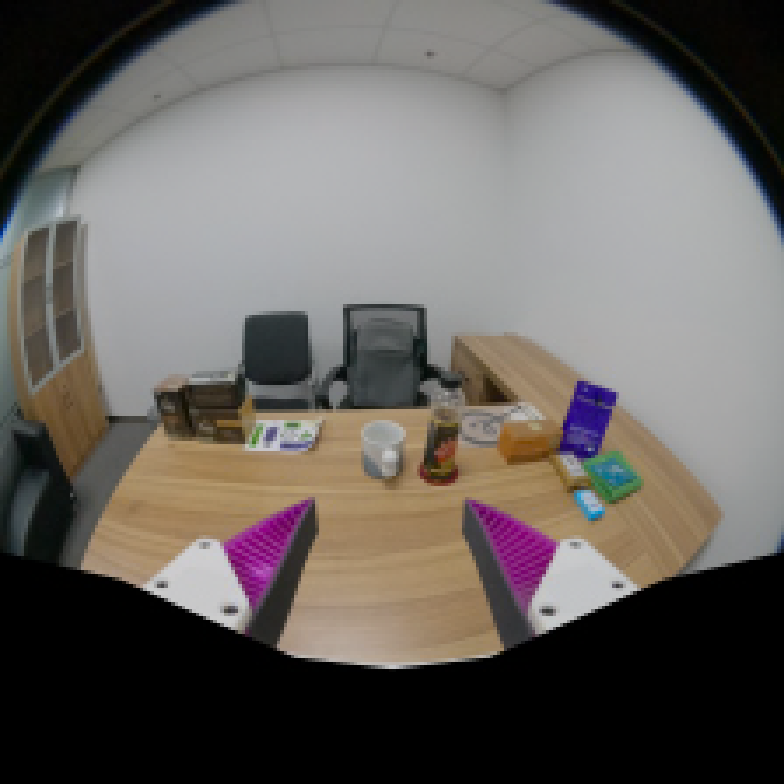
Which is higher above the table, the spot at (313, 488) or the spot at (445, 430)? spot at (445, 430)
